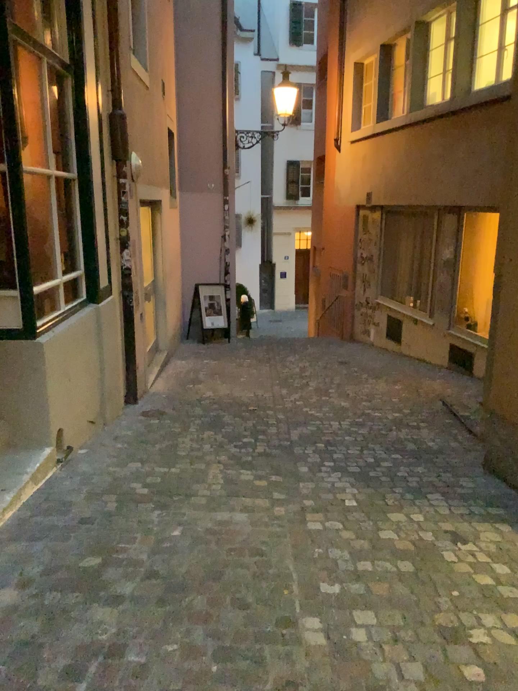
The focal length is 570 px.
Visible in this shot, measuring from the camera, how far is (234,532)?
2947 millimetres

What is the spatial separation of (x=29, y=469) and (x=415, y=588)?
2.29 meters

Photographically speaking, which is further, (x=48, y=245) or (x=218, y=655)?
(x=48, y=245)

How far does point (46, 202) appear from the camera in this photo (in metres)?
3.71

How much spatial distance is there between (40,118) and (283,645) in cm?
329

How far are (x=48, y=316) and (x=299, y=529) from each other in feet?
7.11

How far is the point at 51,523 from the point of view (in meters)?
2.92

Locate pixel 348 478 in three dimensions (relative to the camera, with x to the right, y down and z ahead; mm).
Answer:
(592, 918, 3762)

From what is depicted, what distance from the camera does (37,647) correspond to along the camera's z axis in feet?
6.51

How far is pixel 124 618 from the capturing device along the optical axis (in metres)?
2.18

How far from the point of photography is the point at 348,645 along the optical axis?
210 cm

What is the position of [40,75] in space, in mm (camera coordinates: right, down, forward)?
(-1393, -1679, 3670)

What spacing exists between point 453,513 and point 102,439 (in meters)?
2.58

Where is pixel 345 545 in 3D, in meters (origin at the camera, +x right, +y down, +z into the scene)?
(0.43, 1.03, 2.84)

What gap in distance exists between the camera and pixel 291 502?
336 centimetres

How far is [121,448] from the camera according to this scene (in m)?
4.22

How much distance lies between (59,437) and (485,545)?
2.71 metres

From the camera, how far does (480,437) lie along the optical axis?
459 centimetres

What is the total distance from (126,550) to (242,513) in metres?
0.73
